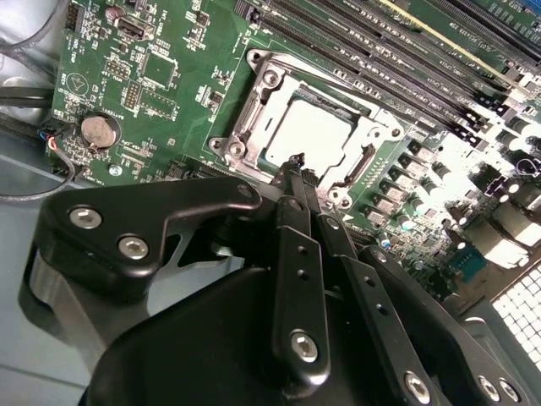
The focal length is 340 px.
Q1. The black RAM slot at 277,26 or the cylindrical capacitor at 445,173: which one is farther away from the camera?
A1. The cylindrical capacitor

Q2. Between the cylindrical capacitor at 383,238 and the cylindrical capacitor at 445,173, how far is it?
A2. About 6.0 cm

